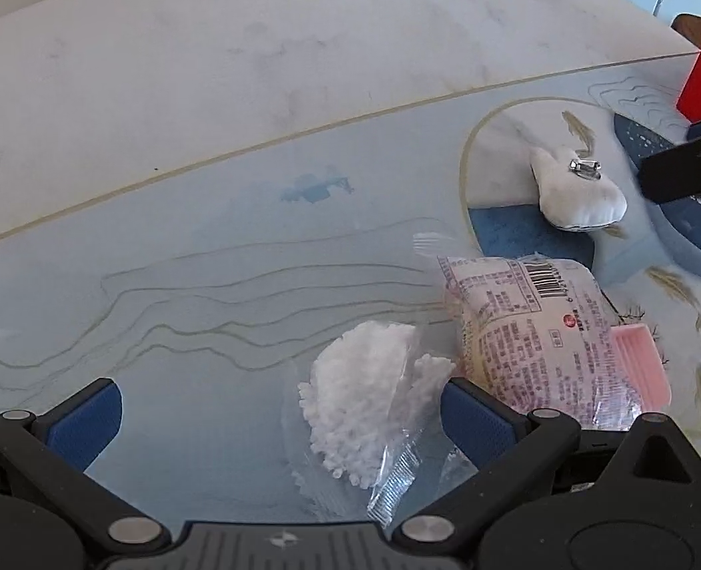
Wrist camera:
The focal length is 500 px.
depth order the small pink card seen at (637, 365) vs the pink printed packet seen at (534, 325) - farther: the small pink card
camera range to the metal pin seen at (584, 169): 24 centimetres
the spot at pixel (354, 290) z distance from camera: 21 centimetres
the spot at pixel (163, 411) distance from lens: 17 centimetres
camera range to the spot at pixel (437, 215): 24 centimetres
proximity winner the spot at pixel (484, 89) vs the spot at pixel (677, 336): the spot at pixel (677, 336)
